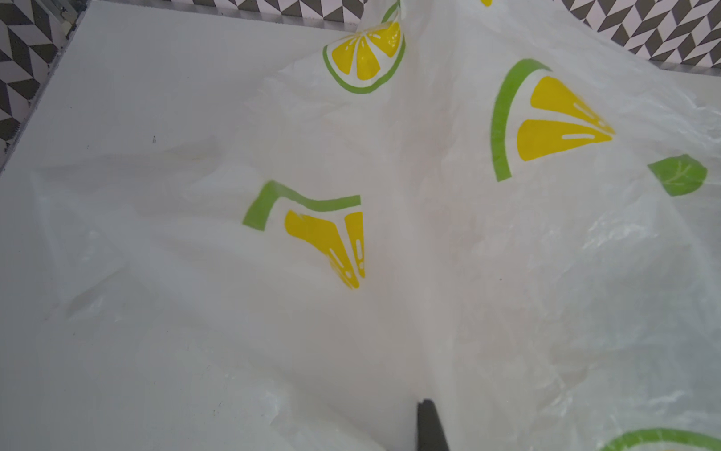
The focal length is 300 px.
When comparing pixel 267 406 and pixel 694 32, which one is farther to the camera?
pixel 694 32

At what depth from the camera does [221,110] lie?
0.33m

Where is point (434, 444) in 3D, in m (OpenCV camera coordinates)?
(0.017, 0.048, 0.067)

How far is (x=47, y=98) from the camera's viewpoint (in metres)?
0.33

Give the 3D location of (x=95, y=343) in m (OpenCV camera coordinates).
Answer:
(-0.192, 0.082, 0.244)

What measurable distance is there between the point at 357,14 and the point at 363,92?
0.504 ft

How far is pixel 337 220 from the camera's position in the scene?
0.24 metres

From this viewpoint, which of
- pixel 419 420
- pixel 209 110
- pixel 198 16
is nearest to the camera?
pixel 419 420

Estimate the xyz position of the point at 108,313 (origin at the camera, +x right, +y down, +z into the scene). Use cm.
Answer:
(-18.9, 6.3, 25.2)

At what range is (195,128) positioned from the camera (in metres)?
0.32

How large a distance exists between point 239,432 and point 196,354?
0.205 feet

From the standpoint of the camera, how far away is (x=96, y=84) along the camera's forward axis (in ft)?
1.12

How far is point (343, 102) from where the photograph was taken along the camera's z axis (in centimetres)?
29.1

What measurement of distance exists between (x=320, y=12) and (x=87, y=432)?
42.1 cm

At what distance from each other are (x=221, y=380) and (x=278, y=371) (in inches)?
1.63

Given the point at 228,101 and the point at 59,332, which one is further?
the point at 228,101

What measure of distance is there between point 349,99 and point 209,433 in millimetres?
274

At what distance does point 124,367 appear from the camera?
23.7 centimetres

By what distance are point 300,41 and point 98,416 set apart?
1.197 ft

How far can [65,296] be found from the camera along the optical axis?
0.845 feet

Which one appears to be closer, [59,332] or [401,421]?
[401,421]

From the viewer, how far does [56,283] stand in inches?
10.26

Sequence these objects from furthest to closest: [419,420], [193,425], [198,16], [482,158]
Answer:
1. [198,16]
2. [193,425]
3. [482,158]
4. [419,420]
